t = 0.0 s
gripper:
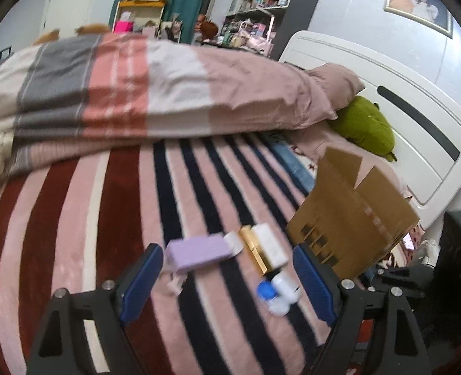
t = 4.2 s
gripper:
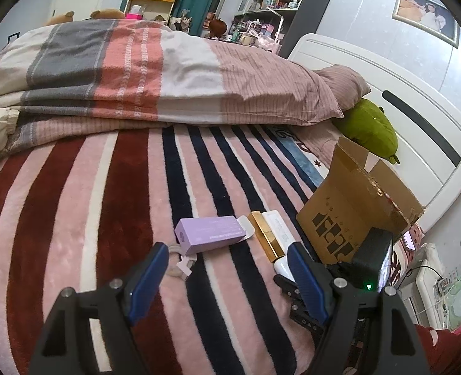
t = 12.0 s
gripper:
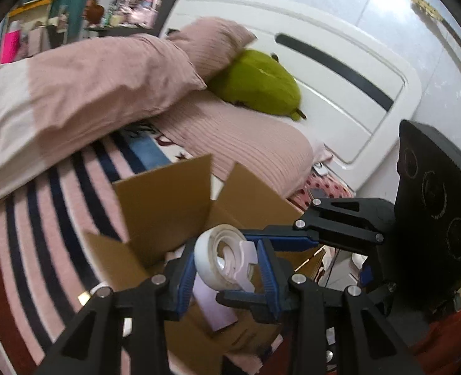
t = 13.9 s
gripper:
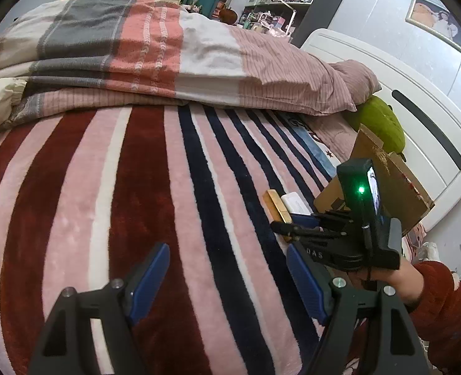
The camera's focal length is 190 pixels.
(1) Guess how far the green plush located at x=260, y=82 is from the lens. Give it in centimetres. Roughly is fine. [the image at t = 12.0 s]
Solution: 55
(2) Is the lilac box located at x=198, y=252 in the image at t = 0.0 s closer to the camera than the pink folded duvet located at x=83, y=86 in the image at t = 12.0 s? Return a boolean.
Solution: true
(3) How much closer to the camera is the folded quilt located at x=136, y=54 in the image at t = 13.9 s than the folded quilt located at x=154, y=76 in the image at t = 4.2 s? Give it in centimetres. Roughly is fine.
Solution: 8
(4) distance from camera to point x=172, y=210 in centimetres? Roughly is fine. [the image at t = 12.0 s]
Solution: 22
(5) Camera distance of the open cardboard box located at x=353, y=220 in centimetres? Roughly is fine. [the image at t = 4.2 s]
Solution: 23
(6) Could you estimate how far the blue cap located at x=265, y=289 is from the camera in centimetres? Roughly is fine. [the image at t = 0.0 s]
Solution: 24
